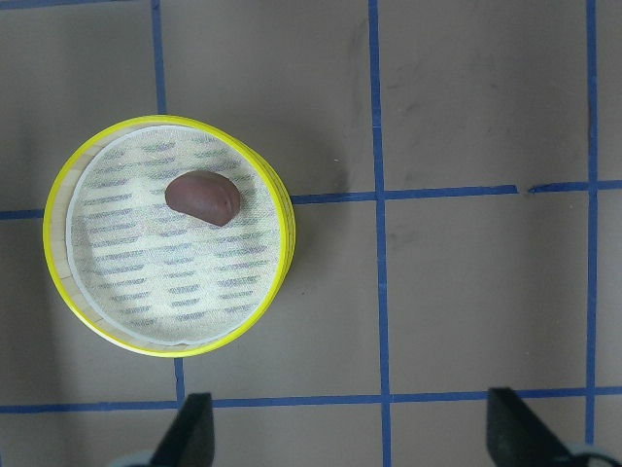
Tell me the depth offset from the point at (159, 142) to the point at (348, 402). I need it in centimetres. The difference in camera distance, the point at (348, 402) minus the point at (159, 142), is 11.2 centimetres.
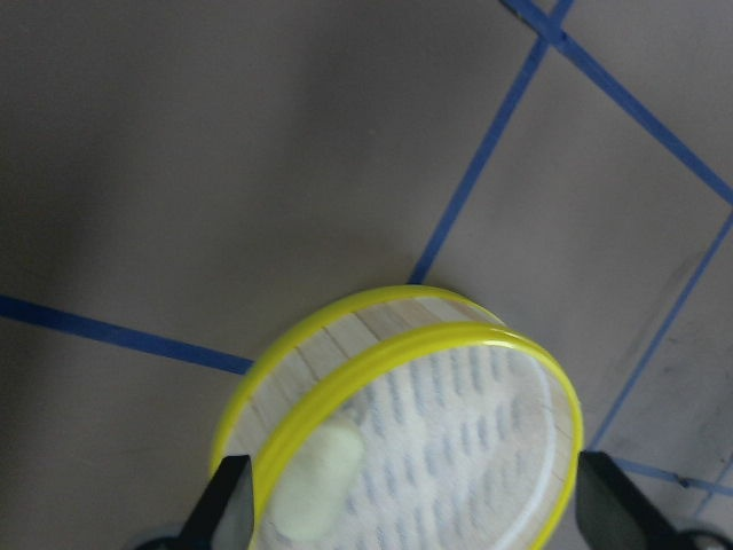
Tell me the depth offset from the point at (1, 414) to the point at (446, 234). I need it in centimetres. The difference in camera distance, the point at (446, 234) minus the point at (1, 414), is 6.5 centimetres.
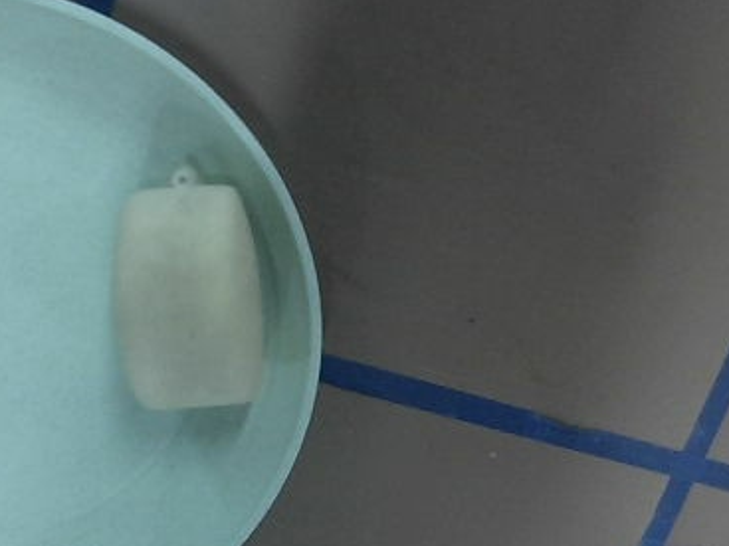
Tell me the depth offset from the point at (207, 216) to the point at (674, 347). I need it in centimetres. The difference in camera distance, the point at (674, 347) minus the point at (207, 216), is 8.7 centimetres.
